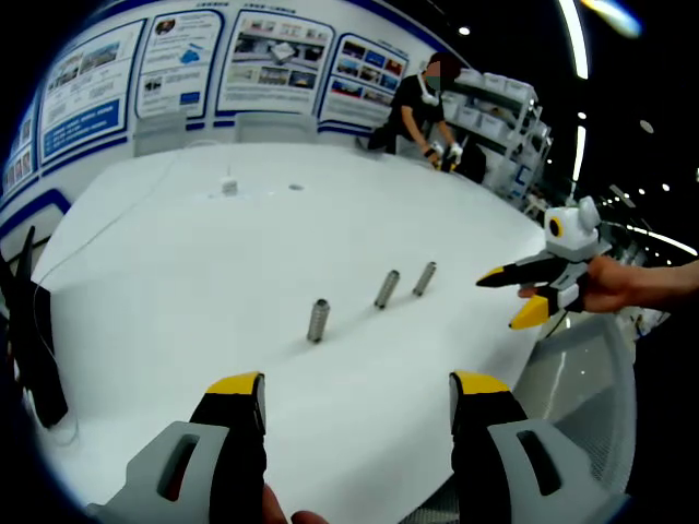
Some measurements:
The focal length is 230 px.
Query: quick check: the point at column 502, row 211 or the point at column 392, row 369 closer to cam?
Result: the point at column 392, row 369
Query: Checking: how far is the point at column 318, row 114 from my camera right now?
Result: 194.5 centimetres
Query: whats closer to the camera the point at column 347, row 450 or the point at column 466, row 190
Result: the point at column 347, row 450
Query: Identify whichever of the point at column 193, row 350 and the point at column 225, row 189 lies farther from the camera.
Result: the point at column 225, row 189
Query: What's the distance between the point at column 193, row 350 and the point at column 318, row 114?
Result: 240.9 centimetres
